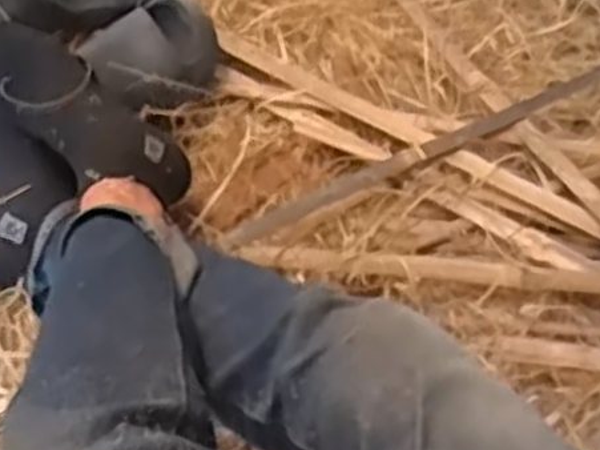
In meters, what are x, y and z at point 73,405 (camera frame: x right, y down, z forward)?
(-0.133, 0.107, 0.582)

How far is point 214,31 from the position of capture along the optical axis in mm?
1055

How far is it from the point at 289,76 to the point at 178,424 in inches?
20.27

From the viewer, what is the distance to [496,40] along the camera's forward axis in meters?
1.07

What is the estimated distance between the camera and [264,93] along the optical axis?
1.03 meters

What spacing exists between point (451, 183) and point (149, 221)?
325mm

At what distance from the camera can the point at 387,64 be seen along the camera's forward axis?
105.1cm

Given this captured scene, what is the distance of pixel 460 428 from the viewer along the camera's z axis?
56.8cm

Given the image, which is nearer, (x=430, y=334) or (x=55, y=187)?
(x=430, y=334)

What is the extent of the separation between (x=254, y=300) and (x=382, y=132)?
1.090 ft

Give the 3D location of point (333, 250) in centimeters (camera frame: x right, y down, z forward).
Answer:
(3.2, 2.5, 90.8)

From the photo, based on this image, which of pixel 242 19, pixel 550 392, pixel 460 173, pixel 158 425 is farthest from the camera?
pixel 242 19

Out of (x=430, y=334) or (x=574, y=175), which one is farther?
(x=574, y=175)

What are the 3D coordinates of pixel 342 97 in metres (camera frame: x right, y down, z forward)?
(0.046, -0.139, 1.020)

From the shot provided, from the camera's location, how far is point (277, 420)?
0.68 meters

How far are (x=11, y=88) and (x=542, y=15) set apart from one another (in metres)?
0.62

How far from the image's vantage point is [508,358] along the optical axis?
837 millimetres

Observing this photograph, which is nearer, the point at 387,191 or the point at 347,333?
the point at 347,333

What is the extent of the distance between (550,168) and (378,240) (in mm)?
191

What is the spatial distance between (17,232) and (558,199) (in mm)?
522

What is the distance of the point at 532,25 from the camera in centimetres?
111.8

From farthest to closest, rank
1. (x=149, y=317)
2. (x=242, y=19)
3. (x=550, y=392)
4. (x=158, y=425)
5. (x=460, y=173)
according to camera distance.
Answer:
1. (x=242, y=19)
2. (x=460, y=173)
3. (x=550, y=392)
4. (x=149, y=317)
5. (x=158, y=425)

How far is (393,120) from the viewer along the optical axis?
1002 millimetres
